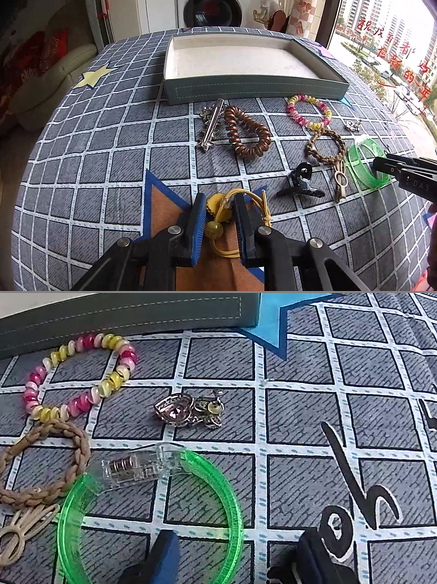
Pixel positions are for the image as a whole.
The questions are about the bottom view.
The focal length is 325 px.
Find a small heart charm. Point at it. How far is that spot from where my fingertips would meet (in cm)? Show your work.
Where the fingertips would meet: at (239, 547), depth: about 12.9 cm
Small heart charm: at (188, 410), depth: about 15.4 cm
Ahead = object depth - fingertip depth = 15.4 - 12.9 = 2.5 cm
Right of the fingertips: about -2.4 cm
Down from the fingertips: about -6.0 cm
Total distance = sqrt(ahead^2 + right^2 + down^2) = sqrt(2.5^2 + (-2.4)^2 + (-6.0)^2) = 6.9 cm
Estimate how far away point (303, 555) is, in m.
0.109
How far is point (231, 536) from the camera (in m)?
0.124
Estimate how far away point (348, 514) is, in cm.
13.3
